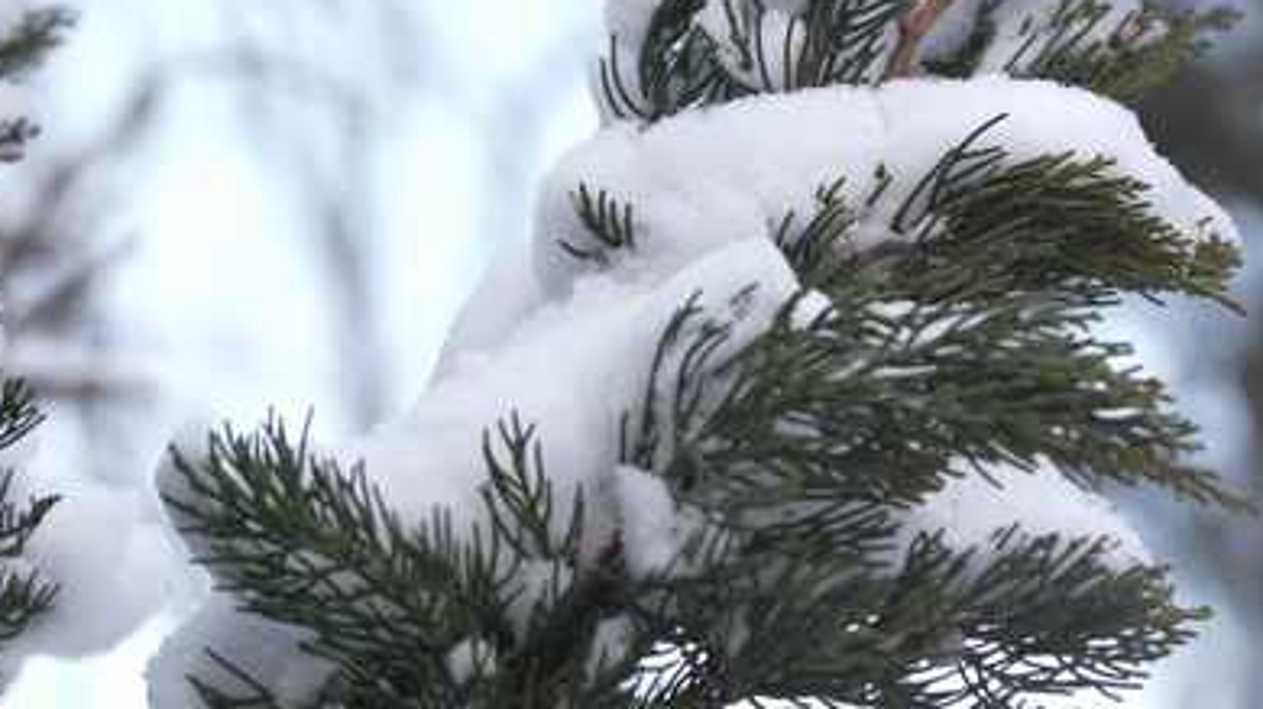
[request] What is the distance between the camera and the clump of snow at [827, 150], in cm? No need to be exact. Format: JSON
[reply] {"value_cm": 66}
